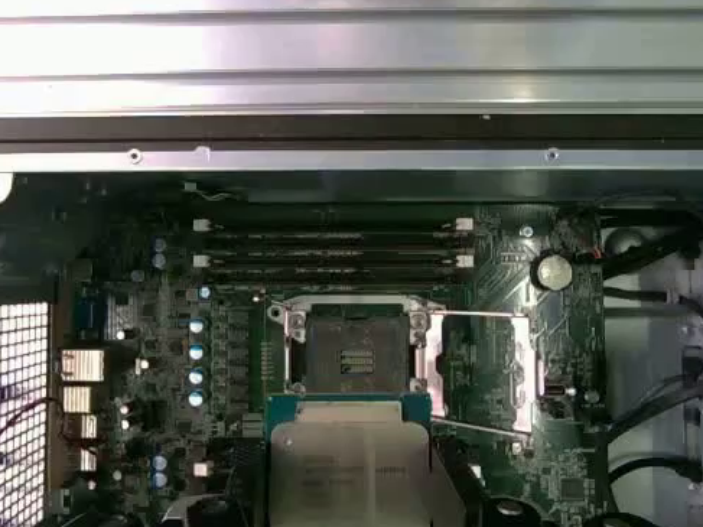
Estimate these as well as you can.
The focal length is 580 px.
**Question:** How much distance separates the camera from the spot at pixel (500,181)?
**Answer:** 27.8cm

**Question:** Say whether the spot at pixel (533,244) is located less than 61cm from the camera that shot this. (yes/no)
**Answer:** yes

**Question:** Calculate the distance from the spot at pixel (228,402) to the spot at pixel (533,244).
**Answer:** 19.7cm

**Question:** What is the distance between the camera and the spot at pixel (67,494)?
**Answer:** 30.0cm

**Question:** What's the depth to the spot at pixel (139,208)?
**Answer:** 32.7cm

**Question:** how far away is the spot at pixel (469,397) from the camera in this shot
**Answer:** 33.6cm

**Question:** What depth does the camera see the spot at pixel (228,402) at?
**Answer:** 32.5cm

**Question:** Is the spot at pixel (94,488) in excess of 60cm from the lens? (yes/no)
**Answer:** no

